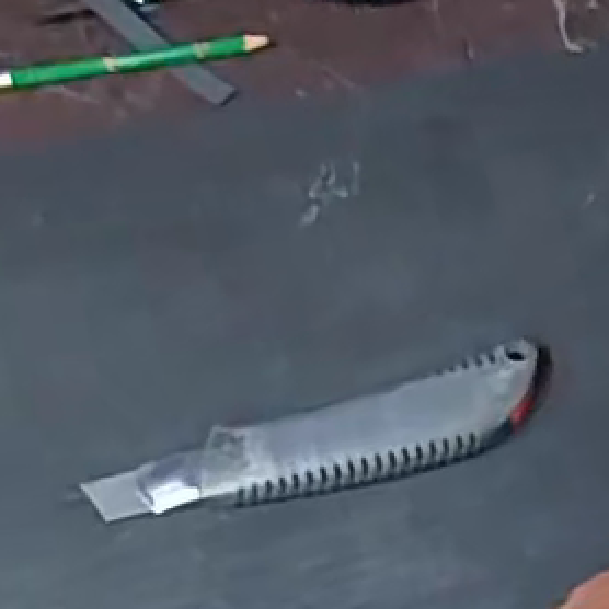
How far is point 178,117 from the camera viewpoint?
1.860 feet

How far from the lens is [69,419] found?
49.3 centimetres

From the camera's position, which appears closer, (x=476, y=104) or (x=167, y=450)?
(x=167, y=450)

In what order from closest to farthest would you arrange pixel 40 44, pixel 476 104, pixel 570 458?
pixel 570 458, pixel 476 104, pixel 40 44

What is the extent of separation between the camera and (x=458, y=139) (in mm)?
525

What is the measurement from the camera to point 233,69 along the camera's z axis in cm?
57.5

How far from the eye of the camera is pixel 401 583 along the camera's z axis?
42.4 centimetres

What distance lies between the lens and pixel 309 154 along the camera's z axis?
0.539 m

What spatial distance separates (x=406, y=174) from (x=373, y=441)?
0.429ft

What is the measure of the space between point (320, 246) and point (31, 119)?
16.1 centimetres

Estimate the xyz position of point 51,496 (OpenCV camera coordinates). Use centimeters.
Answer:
(-9.3, 7.1, 47.4)

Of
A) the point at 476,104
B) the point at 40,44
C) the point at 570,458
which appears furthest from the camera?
the point at 40,44

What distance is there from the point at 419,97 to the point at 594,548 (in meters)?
0.218

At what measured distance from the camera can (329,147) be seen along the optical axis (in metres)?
0.538

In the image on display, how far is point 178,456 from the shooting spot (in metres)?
0.464

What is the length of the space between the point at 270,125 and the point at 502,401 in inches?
7.20

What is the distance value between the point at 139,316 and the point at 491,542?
175 millimetres

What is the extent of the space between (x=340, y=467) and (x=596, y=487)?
92 millimetres

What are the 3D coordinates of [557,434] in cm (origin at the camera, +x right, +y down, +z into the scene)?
(9.3, 4.8, 44.5)

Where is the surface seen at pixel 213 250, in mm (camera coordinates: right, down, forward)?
(-38, -23, 527)

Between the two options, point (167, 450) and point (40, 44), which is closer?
point (167, 450)

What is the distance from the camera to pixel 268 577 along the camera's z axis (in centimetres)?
43.7
